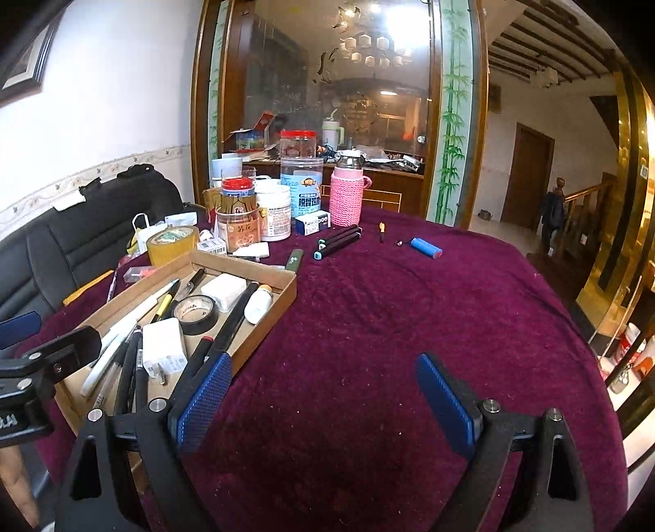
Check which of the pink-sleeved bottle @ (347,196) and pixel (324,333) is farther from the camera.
The pink-sleeved bottle @ (347,196)
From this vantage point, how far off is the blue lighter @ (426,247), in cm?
50.0 centimetres
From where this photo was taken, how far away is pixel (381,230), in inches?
23.4 inches
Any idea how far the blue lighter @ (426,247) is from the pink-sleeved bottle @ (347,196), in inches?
8.4 inches
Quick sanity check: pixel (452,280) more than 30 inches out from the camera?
No
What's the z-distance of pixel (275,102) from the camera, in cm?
126.4 centimetres
